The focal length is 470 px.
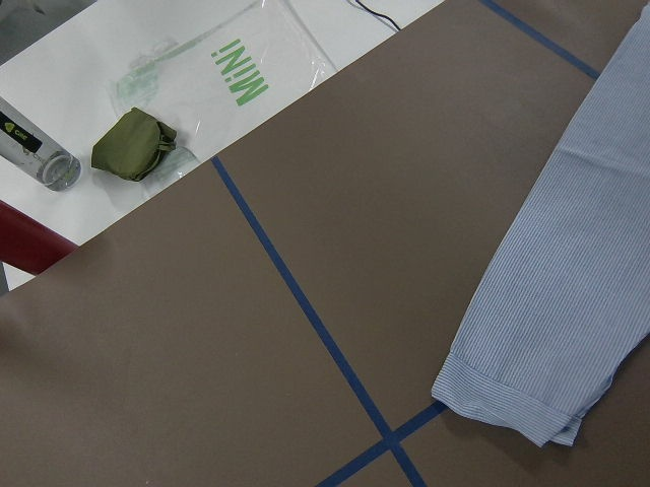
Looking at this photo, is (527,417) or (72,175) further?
(72,175)

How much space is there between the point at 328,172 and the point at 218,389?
26.6 centimetres

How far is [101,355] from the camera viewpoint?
52.7cm

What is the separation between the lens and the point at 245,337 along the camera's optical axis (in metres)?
0.492

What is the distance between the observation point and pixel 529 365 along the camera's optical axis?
0.408m

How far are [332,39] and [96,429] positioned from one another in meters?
0.662

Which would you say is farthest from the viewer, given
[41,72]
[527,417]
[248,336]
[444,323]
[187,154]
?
[41,72]

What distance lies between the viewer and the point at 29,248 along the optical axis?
1.930 ft

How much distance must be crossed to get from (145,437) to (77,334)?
15.8 centimetres

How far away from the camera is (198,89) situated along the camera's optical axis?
81.6 centimetres

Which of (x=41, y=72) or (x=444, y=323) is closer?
(x=444, y=323)

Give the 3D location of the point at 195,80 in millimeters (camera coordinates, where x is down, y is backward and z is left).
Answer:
(-291, -829, 228)

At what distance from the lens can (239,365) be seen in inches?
18.93

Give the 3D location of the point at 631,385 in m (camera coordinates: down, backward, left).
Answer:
(0.114, -0.387, -0.252)

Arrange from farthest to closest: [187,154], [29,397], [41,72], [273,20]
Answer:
1. [41,72]
2. [273,20]
3. [187,154]
4. [29,397]

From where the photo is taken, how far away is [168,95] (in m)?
0.831

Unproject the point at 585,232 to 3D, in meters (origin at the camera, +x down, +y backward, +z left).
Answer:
(-0.013, -0.446, -0.246)

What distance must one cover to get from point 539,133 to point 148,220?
0.467 m

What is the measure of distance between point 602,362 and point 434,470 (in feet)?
0.547

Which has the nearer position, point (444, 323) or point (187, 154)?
point (444, 323)

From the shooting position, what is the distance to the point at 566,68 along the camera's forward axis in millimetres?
528

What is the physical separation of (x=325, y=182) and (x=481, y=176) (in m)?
0.172

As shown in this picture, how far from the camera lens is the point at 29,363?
54.6 centimetres
